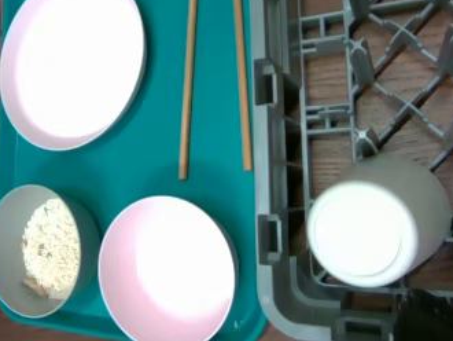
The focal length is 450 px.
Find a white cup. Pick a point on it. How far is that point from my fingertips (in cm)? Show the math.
Where the fingertips would meet: pixel (181, 312), depth ≈ 9.5 cm
White cup: pixel (380, 217), depth ≈ 22.3 cm
Ahead = object depth - fingertip depth = 22.3 - 9.5 = 12.8 cm
Right of the fingertips ≈ 10.0 cm
Down from the fingertips ≈ 0.0 cm
Straight-line distance = √(ahead² + right² + down²) = √(12.8² + 10.0² + 0.0²) = 16.2 cm
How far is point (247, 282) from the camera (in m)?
0.362
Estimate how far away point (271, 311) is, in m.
0.254
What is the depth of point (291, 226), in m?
0.322
